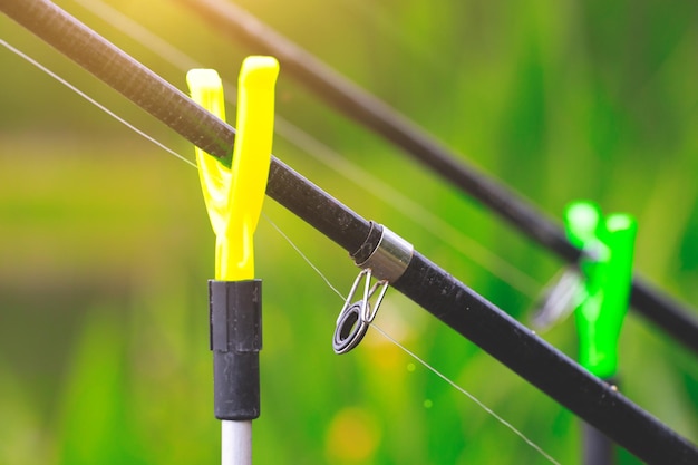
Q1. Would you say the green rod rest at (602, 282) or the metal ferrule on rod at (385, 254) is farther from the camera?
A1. the green rod rest

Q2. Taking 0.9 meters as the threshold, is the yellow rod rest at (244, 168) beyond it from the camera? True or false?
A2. false

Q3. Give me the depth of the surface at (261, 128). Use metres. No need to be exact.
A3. 0.37 meters

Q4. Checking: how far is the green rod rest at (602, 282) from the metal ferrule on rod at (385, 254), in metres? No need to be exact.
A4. 0.18 meters

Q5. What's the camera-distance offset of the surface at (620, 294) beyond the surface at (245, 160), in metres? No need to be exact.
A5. 0.18 meters

